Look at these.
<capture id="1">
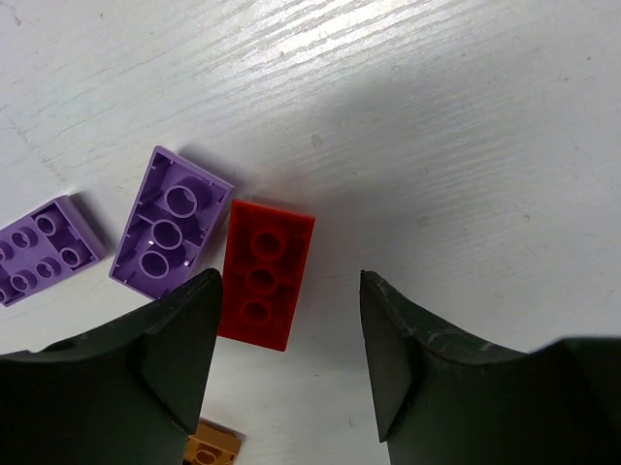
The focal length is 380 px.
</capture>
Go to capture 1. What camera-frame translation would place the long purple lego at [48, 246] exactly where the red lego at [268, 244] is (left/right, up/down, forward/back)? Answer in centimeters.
9.8 right / 0.1 up / 1.3 back

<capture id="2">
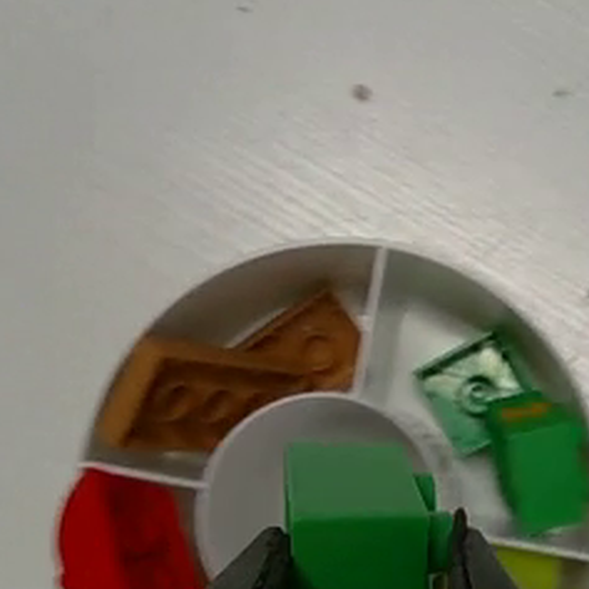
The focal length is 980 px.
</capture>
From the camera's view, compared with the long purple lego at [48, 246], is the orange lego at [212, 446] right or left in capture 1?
right

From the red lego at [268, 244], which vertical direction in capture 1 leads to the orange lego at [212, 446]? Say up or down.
down

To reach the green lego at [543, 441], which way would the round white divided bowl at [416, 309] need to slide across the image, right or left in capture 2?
right

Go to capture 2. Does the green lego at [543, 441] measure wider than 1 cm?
yep

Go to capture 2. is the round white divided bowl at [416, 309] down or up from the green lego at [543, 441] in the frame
up

